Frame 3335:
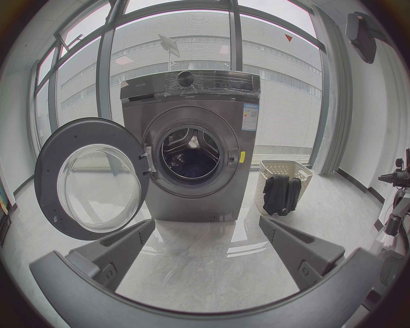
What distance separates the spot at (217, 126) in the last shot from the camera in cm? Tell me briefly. Roughly 43.7 cm.
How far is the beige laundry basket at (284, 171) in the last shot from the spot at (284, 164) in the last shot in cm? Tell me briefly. 6.3 cm
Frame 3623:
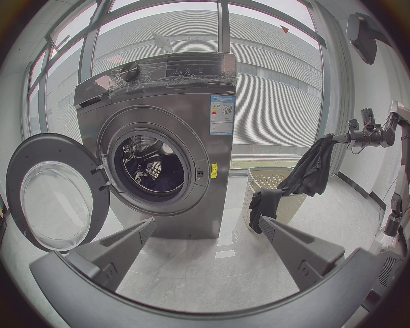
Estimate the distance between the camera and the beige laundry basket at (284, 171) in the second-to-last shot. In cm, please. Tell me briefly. Around 82.1 cm.
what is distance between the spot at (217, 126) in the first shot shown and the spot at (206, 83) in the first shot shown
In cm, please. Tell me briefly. Best guess: 17.2 cm.
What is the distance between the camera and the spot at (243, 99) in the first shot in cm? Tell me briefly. It's 38.2 cm away.
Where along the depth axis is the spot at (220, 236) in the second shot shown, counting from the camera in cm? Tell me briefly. 60.5 cm or so.
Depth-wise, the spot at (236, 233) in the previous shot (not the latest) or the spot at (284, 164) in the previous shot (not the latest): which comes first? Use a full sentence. That's the spot at (236, 233) in the previous shot (not the latest).
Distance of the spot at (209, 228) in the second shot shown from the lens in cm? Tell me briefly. I'd say 51.9 cm.
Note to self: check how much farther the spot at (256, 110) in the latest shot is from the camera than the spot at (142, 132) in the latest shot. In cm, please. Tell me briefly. Close to 71.9 cm.
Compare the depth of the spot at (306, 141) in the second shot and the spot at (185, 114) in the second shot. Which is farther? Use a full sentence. The farther one is the spot at (306, 141) in the second shot.
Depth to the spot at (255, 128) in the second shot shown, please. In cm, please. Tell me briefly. About 111.2 cm from the camera.
